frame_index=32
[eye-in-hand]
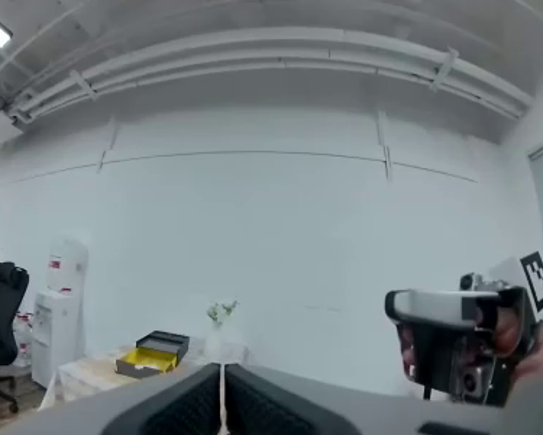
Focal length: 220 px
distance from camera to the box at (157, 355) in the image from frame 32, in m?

0.73 m

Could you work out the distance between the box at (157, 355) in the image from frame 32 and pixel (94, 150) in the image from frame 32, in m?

2.23 m

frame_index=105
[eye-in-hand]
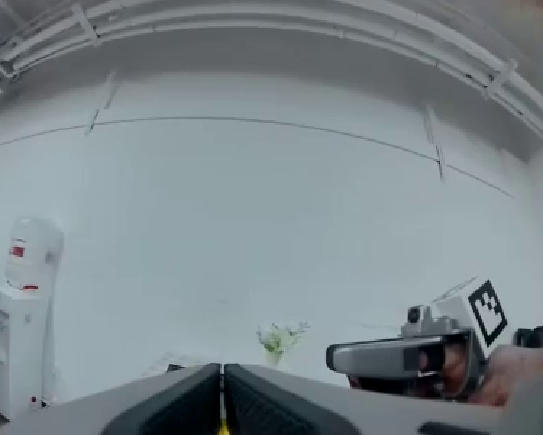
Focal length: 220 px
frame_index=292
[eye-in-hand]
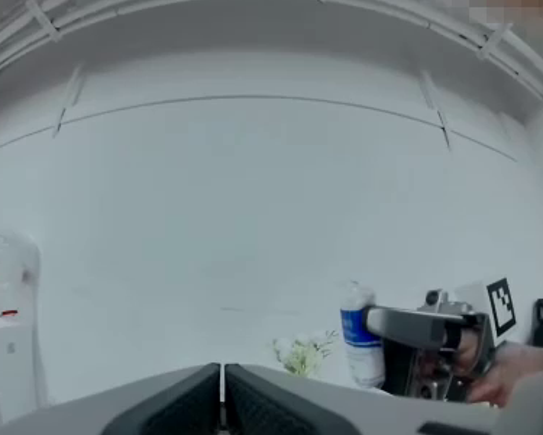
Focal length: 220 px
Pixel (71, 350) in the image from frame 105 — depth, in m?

0.79 m

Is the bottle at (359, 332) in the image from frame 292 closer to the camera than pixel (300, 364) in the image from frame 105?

yes

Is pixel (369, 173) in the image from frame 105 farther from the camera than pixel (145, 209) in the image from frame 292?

yes

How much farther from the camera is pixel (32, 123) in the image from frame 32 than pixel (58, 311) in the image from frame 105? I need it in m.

1.29 m

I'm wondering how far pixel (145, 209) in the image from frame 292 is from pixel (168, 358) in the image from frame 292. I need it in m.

0.72 m

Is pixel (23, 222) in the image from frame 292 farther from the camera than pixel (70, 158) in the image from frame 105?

no

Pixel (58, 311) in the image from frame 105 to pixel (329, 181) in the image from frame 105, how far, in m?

1.84 m

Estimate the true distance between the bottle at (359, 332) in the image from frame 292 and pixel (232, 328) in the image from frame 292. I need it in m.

0.79 m

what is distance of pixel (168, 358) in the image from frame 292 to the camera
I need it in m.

0.75 m

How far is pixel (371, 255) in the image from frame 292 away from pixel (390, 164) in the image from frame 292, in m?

0.50 m

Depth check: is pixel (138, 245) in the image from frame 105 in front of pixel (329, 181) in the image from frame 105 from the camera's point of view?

yes

